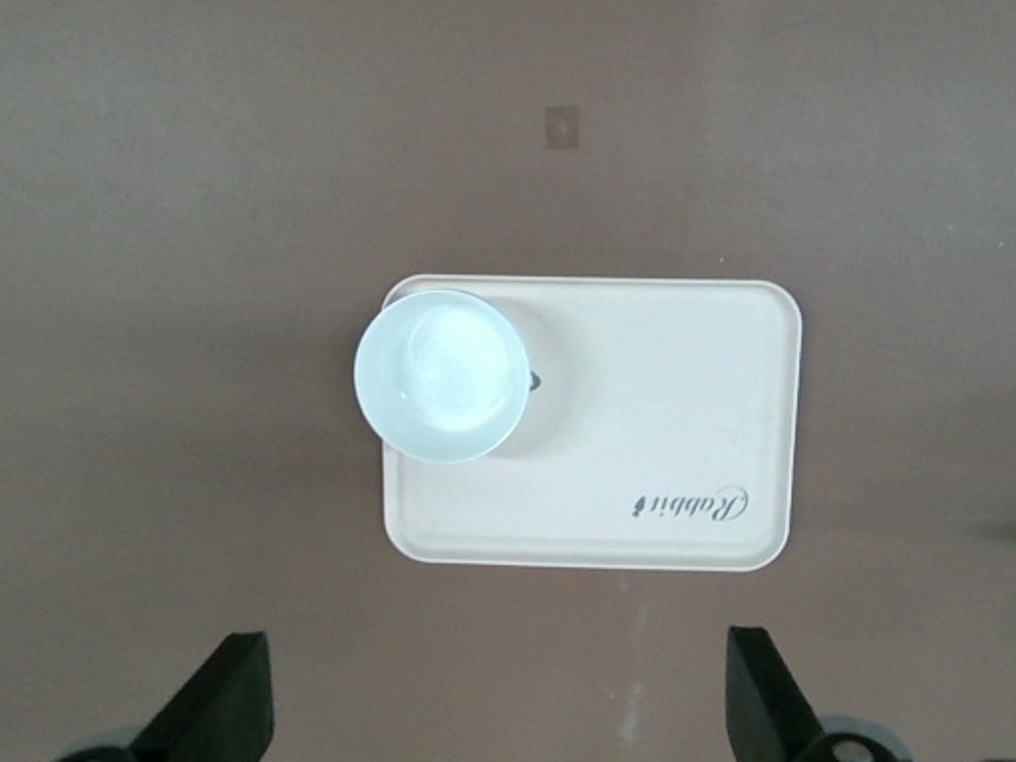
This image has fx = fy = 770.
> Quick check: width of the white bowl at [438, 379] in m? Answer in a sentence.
It measures about 0.120 metres.
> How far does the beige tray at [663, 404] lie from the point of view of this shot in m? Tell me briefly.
Close to 0.573 metres.
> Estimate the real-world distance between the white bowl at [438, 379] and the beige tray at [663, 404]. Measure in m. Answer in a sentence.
They're about 0.166 metres apart.
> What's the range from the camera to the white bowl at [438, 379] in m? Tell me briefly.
Depth: 0.560 metres.
